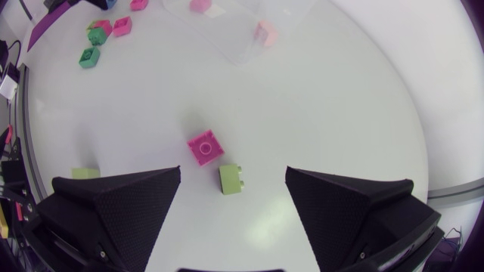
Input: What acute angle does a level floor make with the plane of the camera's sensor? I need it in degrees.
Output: About 17 deg.
